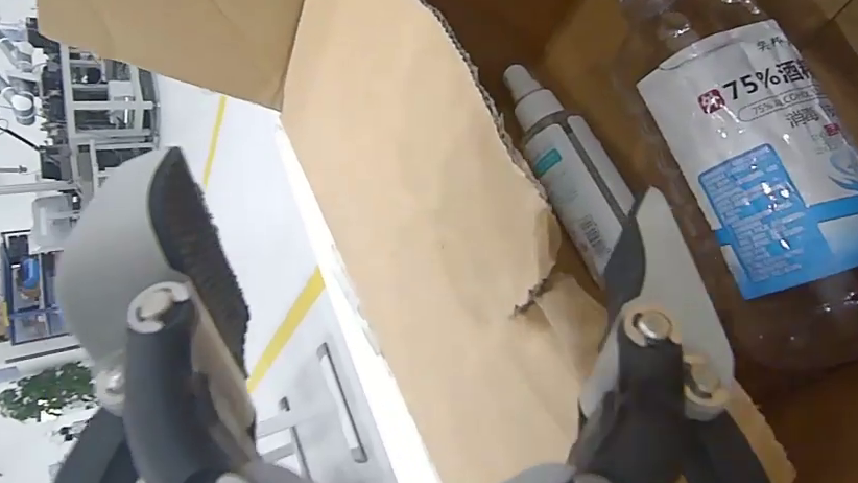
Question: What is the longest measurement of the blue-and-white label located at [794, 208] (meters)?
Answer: around 0.093 meters

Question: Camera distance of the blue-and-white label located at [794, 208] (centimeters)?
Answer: Its depth is about 16.2 centimeters.

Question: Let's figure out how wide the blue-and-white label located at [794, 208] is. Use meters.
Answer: Looks like 0.054 meters.

